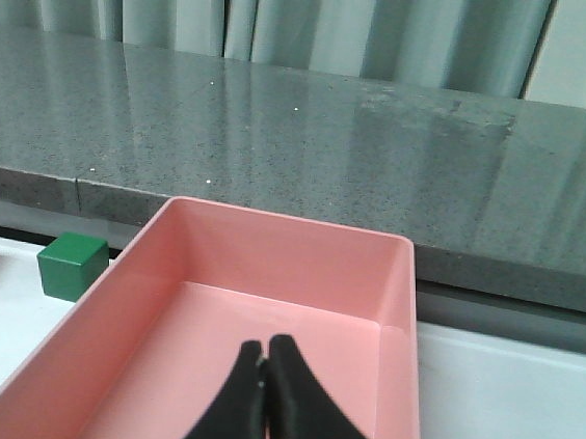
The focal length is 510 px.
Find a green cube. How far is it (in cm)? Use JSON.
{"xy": [76, 258], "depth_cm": 49.7}
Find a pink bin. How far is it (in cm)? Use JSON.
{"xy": [106, 396], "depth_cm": 41.2}
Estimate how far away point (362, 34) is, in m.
1.020
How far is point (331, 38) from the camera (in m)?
1.065
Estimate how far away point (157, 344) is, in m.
0.468
